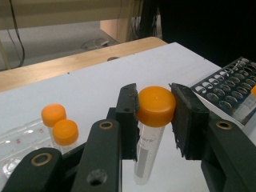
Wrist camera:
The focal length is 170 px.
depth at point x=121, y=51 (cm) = 55.8
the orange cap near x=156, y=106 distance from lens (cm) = 9.4
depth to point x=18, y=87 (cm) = 35.4
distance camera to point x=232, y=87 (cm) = 31.0
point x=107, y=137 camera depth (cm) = 6.5
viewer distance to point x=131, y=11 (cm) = 172.4
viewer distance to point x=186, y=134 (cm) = 7.9
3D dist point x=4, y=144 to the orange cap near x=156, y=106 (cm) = 17.8
